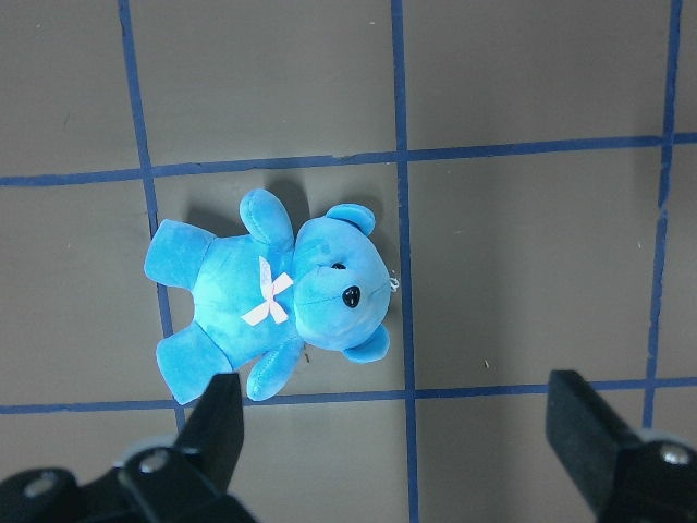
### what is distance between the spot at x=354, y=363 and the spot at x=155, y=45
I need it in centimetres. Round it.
My estimate is 34 cm.

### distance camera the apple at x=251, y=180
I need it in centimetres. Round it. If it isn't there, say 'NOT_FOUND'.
NOT_FOUND

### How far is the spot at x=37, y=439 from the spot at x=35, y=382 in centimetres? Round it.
Somewhere around 6 cm.

